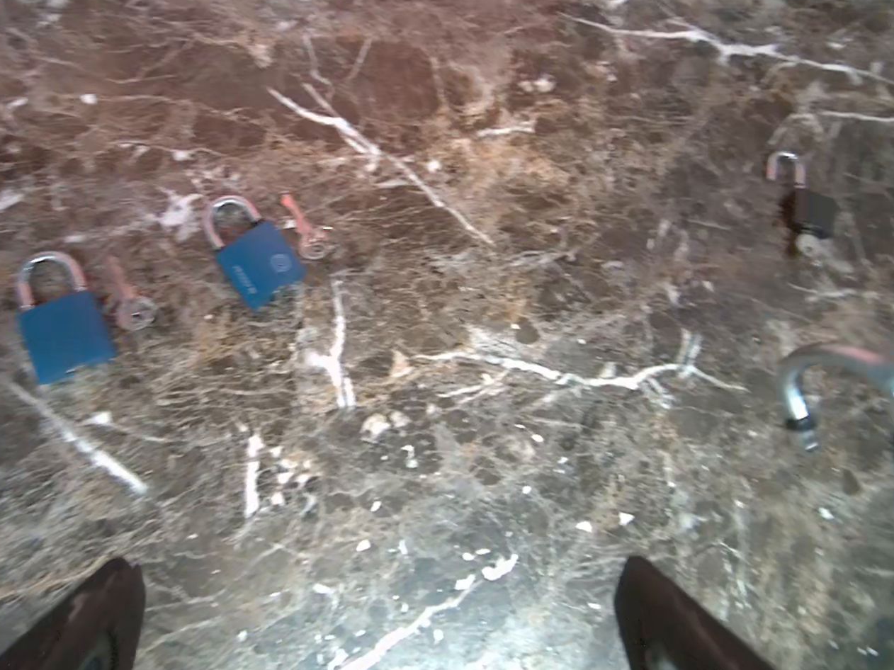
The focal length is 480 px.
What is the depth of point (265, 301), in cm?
26.7
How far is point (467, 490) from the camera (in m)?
0.275
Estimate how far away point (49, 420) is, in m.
0.243
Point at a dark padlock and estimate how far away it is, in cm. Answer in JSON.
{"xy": [813, 209], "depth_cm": 35.5}
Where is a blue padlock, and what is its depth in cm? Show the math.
Position in the image: (62, 328)
Edge pixels: (35, 254), (78, 368)
Apparent span = sqrt((78 - 35)**2 + (368 - 254)**2) = 122 px
Actual span ~ 6.5 cm
Distance = focal length * actual span / apparent span = 480 * 6.5 / 122 = 25.6 cm
